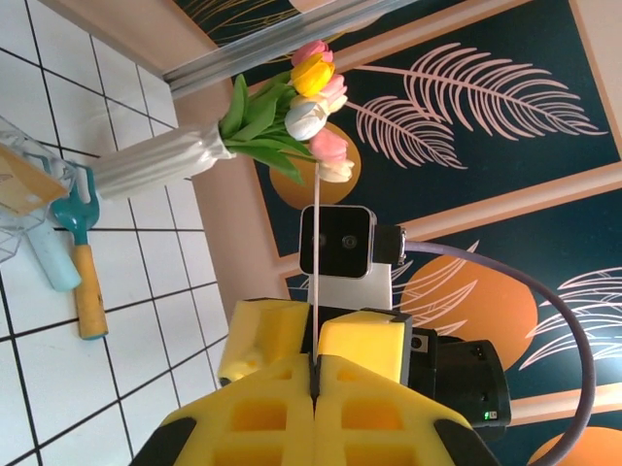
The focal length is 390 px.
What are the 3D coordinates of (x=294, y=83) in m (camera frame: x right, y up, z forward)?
(-0.015, 0.156, 0.395)

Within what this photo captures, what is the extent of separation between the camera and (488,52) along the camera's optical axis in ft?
2.20

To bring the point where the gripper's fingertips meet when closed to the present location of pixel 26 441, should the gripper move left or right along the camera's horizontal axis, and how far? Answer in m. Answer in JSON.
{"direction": "left", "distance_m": 0.243}

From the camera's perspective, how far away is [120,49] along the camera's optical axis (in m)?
0.62

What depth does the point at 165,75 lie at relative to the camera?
2.533 feet

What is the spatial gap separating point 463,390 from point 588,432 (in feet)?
1.90

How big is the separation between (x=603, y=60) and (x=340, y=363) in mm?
790

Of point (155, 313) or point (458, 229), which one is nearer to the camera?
point (155, 313)

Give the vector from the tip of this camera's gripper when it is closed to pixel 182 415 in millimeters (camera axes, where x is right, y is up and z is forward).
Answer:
(-23, 4, -30)

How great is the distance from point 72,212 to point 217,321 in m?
0.34

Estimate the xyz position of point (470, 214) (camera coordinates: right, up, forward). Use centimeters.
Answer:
(28.5, 3.7, 67.6)

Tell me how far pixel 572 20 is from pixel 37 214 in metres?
0.82

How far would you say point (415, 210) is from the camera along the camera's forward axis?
700 mm

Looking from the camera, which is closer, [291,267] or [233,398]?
[233,398]

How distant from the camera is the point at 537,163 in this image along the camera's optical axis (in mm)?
650

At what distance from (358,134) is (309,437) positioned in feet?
2.34

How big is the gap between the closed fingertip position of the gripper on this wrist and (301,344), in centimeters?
8.5

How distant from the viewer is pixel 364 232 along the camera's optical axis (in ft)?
0.72

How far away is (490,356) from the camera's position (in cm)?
25.9

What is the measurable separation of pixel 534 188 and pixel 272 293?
0.51m

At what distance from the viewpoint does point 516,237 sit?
0.66 metres

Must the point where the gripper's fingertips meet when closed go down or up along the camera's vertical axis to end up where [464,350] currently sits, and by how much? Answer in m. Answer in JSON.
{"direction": "down", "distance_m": 0.047}

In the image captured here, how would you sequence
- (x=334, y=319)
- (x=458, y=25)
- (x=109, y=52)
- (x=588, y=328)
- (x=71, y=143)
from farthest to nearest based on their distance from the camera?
(x=458, y=25)
(x=588, y=328)
(x=109, y=52)
(x=71, y=143)
(x=334, y=319)

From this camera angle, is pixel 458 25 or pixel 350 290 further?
pixel 458 25

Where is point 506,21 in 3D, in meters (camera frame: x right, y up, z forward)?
(0.344, 0.372, 0.662)

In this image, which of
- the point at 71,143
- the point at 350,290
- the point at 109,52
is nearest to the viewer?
the point at 350,290

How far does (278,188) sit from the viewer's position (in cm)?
76.0
